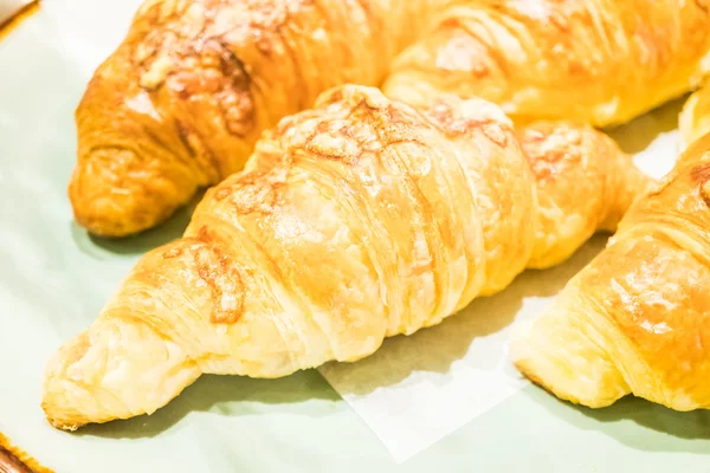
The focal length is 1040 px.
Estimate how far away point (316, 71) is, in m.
0.266
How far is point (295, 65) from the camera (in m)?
0.262
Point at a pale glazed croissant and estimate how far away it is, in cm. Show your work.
Position in the image: (341, 247)
Edge pixels: (47, 370), (606, 138)
Span in pixels = √((606 − 47)² + (370 − 138)²) = 605 px
Real span ≈ 13.0 cm
Distance from the camera = focal length × real span / span in pixels = 1040 × 13.0 / 605 = 22.3 cm
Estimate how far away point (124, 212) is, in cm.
25.9
